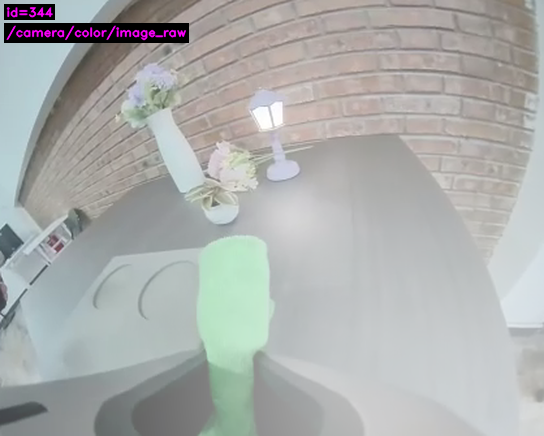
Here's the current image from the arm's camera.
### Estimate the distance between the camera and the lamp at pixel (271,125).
38.7 cm

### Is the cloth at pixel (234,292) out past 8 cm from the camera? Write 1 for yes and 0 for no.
1

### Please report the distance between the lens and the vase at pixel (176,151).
49.7 cm

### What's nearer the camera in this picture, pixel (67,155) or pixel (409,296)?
pixel (409,296)

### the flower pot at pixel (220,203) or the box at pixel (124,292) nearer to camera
the box

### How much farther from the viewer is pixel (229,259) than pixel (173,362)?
4.2 cm

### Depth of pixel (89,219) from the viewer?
133.7 cm

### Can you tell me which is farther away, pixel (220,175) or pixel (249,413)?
pixel (220,175)

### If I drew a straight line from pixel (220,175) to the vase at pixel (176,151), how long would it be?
15.1 cm

